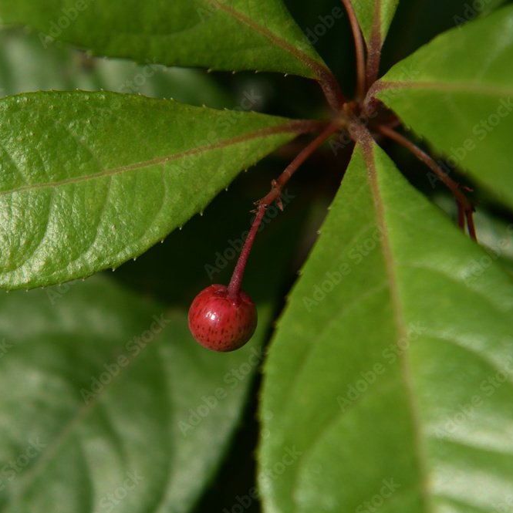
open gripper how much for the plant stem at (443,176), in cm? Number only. 0.1
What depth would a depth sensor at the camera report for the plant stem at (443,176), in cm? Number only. 9.3
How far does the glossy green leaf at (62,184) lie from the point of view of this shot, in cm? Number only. 9.6
